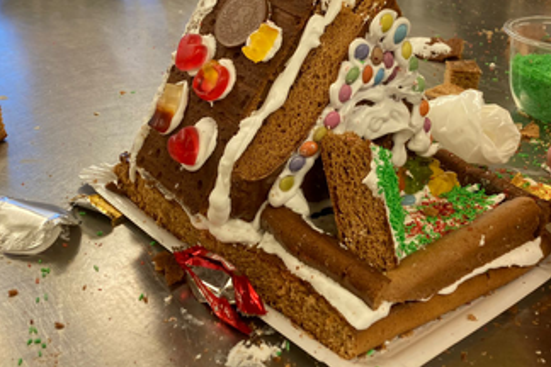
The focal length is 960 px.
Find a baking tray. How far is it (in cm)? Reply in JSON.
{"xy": [397, 349], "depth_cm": 54.6}
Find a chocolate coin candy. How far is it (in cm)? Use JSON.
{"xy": [240, 17], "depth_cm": 59.7}
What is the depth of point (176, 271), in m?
0.59
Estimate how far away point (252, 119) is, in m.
0.57
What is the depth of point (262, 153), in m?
0.56
